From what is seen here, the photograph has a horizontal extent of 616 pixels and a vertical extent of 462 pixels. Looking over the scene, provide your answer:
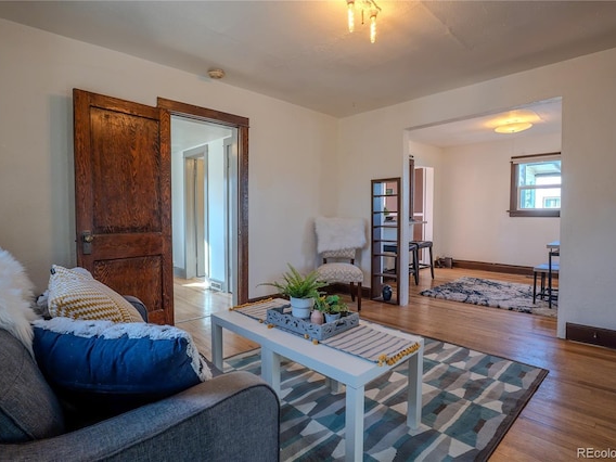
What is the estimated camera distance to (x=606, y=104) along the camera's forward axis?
276 centimetres

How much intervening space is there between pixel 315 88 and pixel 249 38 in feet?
3.81

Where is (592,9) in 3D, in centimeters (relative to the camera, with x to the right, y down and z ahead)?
(181, -141, 219)

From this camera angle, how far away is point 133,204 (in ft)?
8.99

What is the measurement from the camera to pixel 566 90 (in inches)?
116

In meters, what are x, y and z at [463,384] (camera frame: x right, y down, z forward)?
(0.99, 0.98, 2.18)

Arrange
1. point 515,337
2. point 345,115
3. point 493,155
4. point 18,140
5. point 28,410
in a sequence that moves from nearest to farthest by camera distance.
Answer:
point 28,410 < point 18,140 < point 515,337 < point 345,115 < point 493,155

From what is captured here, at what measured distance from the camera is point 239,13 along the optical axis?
2186 millimetres

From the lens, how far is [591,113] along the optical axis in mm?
2826

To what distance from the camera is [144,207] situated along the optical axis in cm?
281

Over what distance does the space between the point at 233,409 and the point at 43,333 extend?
54cm

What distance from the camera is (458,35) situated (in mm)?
2508

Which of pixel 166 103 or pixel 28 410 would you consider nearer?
pixel 28 410

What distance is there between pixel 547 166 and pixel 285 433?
6.37 meters

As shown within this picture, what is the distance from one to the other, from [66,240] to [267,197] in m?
1.99

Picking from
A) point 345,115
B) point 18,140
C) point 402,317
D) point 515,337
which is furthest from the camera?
point 345,115

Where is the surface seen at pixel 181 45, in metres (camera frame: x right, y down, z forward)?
(-0.99, -1.45, 2.61)

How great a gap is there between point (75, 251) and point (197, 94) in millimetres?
1779

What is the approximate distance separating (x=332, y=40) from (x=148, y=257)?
7.48ft

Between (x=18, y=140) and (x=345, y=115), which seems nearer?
(x=18, y=140)

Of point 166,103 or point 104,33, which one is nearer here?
point 104,33

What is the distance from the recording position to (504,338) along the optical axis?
298 centimetres

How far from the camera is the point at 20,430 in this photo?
0.65 metres
